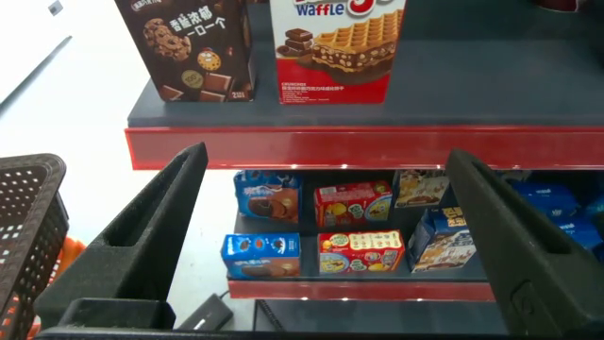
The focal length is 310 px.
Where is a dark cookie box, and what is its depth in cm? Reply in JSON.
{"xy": [190, 33], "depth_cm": 21.7}
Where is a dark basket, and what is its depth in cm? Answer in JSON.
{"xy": [20, 171], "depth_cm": 33.0}
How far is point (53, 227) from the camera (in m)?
0.308
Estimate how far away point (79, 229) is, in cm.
105.9
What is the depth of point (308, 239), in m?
0.567
